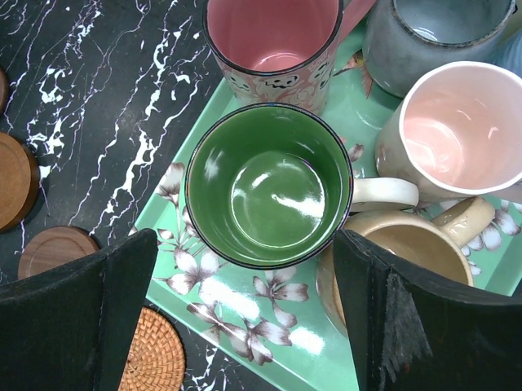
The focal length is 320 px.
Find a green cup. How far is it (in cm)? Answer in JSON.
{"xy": [271, 183], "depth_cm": 29.1}
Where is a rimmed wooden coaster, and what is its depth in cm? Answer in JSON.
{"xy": [57, 246], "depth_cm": 31.9}
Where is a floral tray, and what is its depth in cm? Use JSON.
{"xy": [263, 317], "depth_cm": 29.1}
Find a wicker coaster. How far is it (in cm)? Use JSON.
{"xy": [155, 366], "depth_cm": 29.7}
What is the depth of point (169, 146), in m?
0.323
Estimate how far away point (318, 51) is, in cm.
18.8
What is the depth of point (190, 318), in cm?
28.8
